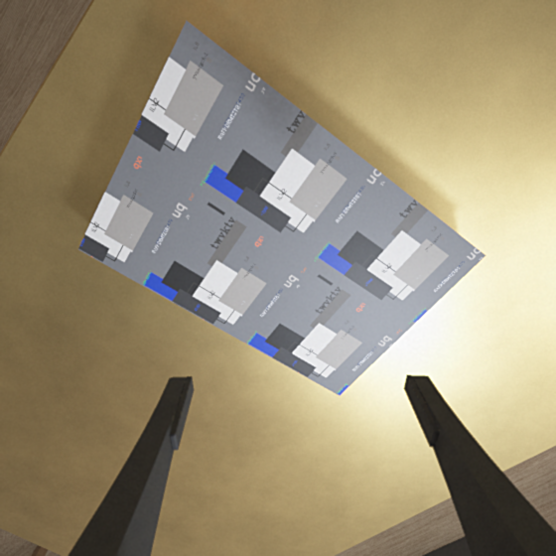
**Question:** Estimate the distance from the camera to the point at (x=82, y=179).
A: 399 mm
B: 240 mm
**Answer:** B

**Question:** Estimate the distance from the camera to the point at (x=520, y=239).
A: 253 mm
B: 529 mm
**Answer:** A

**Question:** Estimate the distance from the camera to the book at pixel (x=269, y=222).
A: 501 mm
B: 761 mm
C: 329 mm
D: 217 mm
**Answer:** D

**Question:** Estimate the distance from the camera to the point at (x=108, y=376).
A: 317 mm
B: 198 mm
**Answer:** A

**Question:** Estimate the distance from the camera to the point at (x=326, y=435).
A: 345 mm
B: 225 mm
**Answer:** A

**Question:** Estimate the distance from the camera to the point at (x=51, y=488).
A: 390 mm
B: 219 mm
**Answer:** A

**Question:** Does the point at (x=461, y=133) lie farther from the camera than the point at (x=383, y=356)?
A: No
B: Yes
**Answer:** A

